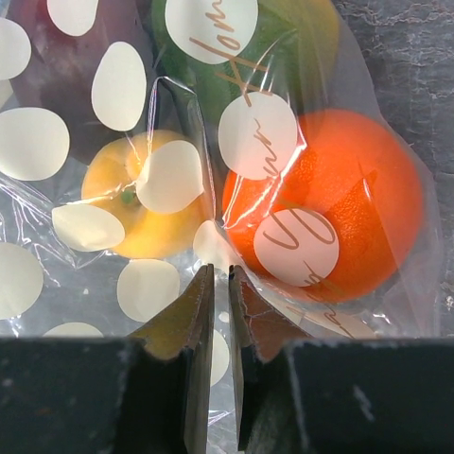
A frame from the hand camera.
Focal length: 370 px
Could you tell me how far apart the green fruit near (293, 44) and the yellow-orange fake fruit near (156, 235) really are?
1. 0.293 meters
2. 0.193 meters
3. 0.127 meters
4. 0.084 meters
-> 4
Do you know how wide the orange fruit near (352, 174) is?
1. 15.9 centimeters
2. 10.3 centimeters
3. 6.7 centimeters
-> 3
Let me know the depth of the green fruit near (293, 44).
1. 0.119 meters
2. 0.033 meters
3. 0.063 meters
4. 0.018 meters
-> 1
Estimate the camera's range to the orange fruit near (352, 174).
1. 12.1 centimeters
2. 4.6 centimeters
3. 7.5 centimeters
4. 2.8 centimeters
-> 1
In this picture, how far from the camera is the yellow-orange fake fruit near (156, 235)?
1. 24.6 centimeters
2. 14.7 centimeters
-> 2
